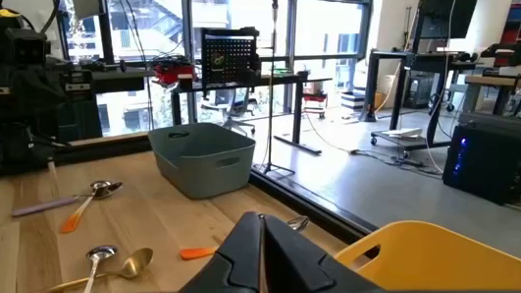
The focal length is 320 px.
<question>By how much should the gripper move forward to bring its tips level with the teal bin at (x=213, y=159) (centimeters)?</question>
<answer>Along where the gripper points, the separation between its tips and the teal bin is 37.5 centimeters.</answer>
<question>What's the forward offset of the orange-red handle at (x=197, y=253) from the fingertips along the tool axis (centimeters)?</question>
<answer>To be level with the orange-red handle at (x=197, y=253), the gripper must still advance 23.4 centimeters.</answer>
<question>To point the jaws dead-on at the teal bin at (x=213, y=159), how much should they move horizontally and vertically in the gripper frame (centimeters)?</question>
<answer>The in-plane displacement from the gripper axis to the teal bin at (x=213, y=159) amounts to 4.8 centimeters to the left and 10.1 centimeters down.</answer>
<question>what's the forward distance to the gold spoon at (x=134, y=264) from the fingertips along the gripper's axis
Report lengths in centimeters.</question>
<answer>Projected onto the approach axis, the distance from the fingertips to the gold spoon at (x=134, y=264) comes to 19.9 centimeters.</answer>
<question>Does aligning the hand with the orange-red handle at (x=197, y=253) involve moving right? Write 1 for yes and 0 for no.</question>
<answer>0</answer>
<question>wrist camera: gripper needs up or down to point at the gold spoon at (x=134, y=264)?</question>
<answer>Seen from the hand camera, aiming at the gold spoon at (x=134, y=264) calls for a shift down.</answer>
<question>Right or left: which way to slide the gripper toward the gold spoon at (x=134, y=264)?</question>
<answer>Relative to the gripper, the gold spoon at (x=134, y=264) is on the left.</answer>
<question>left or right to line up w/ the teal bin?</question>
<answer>The lateral correction needed for the teal bin is to the left.</answer>
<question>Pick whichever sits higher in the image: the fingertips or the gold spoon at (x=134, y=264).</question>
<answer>In the image, the fingertips appear higher than the gold spoon at (x=134, y=264).</answer>
